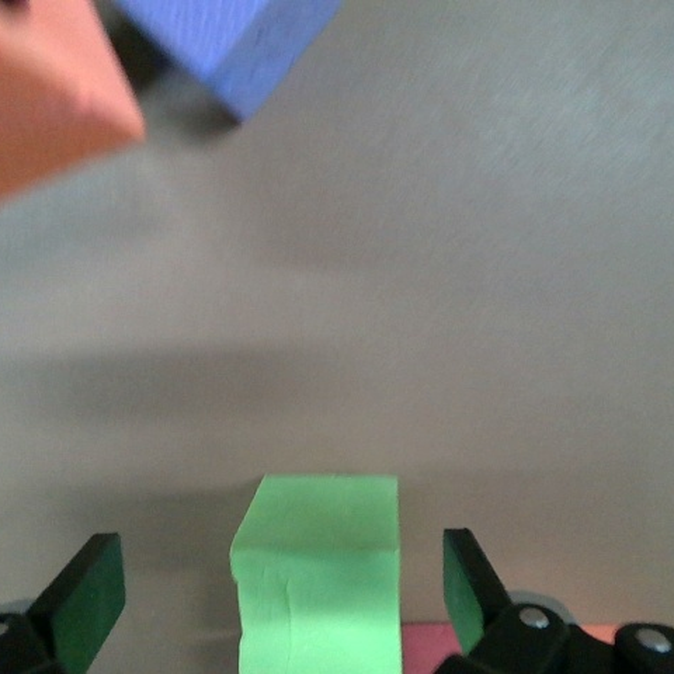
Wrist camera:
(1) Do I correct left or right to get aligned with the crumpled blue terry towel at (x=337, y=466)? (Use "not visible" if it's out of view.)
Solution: not visible
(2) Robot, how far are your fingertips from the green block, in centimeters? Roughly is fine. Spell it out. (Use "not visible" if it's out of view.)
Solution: Three centimetres.
